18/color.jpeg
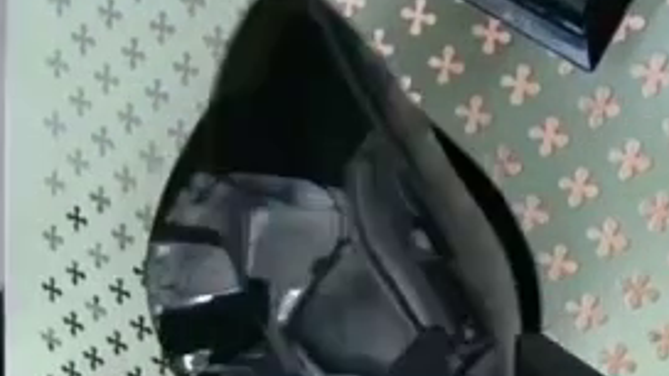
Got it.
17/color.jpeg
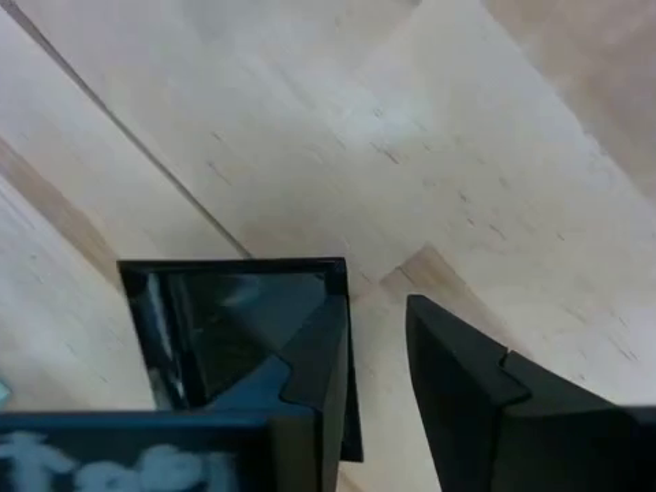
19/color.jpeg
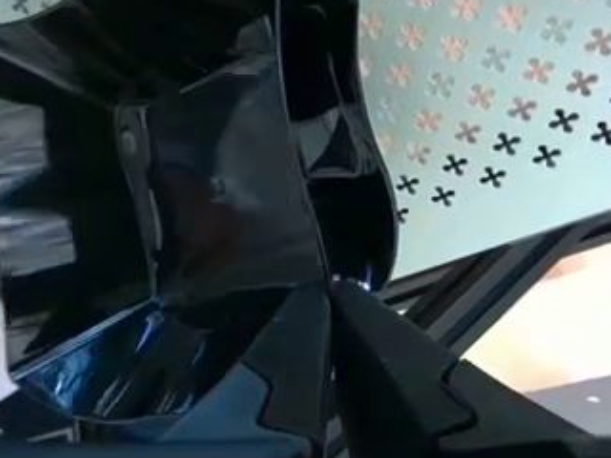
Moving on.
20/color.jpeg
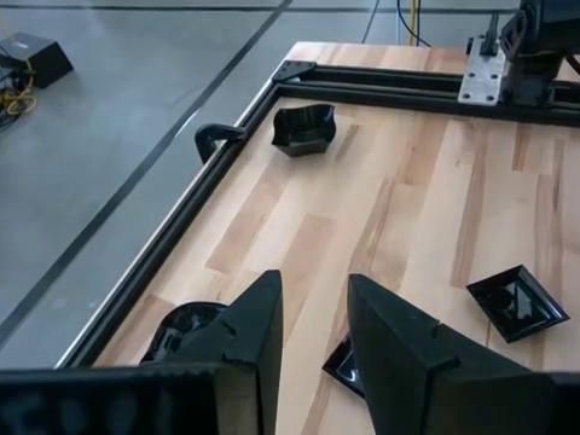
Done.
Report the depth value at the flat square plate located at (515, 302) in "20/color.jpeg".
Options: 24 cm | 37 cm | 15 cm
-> 37 cm
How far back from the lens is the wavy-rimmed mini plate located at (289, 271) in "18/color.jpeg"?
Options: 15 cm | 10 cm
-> 15 cm
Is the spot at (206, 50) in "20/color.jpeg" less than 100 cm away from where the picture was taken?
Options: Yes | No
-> No
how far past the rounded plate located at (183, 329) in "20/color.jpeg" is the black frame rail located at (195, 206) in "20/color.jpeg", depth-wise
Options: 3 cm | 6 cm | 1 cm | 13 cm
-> 13 cm
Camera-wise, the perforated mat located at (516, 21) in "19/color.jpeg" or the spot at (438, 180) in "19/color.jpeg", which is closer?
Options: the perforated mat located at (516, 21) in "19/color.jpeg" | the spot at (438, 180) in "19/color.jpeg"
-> the perforated mat located at (516, 21) in "19/color.jpeg"
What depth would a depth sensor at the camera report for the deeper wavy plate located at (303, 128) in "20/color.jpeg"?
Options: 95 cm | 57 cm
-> 57 cm
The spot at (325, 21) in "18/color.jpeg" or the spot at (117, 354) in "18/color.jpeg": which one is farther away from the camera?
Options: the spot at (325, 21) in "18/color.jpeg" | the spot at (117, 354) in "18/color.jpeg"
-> the spot at (117, 354) in "18/color.jpeg"
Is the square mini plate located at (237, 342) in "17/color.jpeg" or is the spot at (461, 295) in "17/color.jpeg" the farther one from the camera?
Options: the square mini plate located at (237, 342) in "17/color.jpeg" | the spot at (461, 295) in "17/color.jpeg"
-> the square mini plate located at (237, 342) in "17/color.jpeg"
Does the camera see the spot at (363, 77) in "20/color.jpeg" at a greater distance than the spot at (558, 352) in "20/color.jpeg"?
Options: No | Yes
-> Yes
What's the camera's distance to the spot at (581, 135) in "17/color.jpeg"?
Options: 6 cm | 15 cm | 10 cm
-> 10 cm
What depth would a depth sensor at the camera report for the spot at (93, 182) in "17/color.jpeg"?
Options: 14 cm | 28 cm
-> 14 cm
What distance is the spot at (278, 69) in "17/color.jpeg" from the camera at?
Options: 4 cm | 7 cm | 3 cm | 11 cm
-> 11 cm
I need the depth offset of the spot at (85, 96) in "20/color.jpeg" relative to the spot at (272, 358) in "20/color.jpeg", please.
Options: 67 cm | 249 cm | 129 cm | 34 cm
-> 249 cm
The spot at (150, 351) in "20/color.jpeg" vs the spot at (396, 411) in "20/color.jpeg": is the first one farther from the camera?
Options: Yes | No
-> Yes
